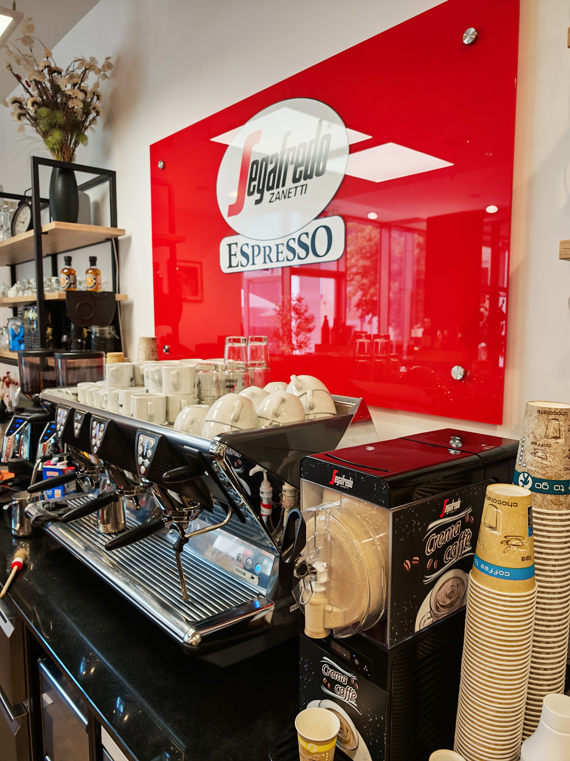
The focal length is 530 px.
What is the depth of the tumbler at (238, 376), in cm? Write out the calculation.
Opposite edges: (237, 362), (237, 393)
True size ≈ 8.3 cm
Size in pixels = 393 - 362 = 31 px
Depth = focal length * true size / size in pixels = 530 * 8.3 / 31 = 141.9 cm
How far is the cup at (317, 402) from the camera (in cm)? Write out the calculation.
Opposite edges: (303, 408), (333, 400)
True size ≈ 7.5 cm
Size in pixels = sqrt((333 - 303)^2 + (408 - 400)^2) = 31 px
Depth = focal length * true size / size in pixels = 530 * 7.5 / 31 = 128.2 cm
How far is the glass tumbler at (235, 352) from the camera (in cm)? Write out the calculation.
Opposite edges: (234, 336), (234, 362)
True size ≈ 7.1 cm
Size in pixels = 362 - 336 = 26 px
Depth = focal length * true size / size in pixels = 530 * 7.1 / 26 = 144.7 cm
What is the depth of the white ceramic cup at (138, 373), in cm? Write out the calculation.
Opposite edges: (137, 362), (138, 386)
True size ≈ 8.2 cm
Size in pixels = sqrt((138 - 137)^2 + (386 - 362)^2) = 24 px
Depth = focal length * true size / size in pixels = 530 * 8.2 / 24 = 181.1 cm
